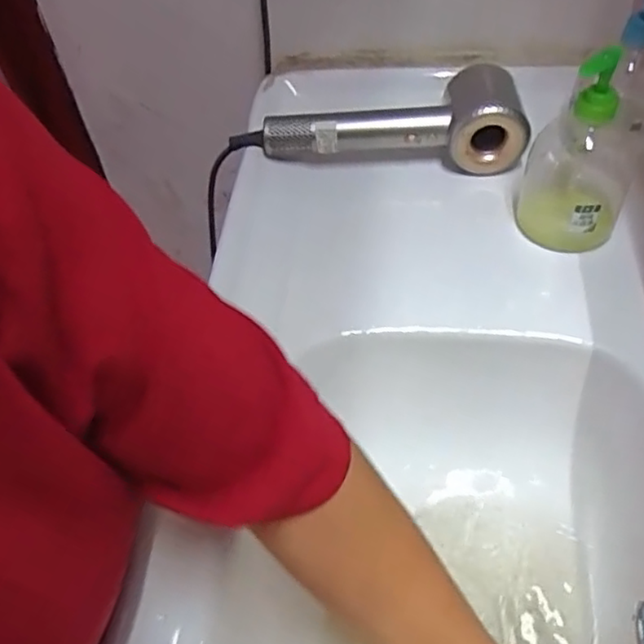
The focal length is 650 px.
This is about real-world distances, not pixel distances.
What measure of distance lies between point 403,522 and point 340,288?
405mm

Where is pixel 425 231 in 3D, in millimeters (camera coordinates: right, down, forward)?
(110, -96, 690)

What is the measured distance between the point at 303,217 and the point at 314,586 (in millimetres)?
448

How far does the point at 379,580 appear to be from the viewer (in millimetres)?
344

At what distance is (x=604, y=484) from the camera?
528mm

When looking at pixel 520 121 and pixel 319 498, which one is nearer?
pixel 319 498

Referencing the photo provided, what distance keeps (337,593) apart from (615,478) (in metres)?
0.287

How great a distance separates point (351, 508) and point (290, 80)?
1.752 feet

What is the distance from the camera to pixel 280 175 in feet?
2.285

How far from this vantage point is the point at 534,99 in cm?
73.6

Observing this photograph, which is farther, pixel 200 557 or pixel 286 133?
pixel 286 133

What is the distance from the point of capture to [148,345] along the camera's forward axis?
26.7cm

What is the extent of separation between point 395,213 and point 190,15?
1.090ft

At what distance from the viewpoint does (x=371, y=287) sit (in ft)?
2.371

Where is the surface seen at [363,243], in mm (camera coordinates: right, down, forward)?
(46, -86, 712)

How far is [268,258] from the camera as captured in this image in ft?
2.452

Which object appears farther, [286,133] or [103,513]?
[286,133]

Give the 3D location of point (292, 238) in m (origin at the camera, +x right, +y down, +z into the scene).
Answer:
(-0.033, -0.094, 0.731)

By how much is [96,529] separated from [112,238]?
119 millimetres

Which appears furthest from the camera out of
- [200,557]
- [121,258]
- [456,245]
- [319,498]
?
[456,245]

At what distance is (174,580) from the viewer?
0.407 metres

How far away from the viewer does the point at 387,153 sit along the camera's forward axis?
0.667 meters

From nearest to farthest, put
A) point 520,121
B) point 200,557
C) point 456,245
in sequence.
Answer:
1. point 200,557
2. point 520,121
3. point 456,245
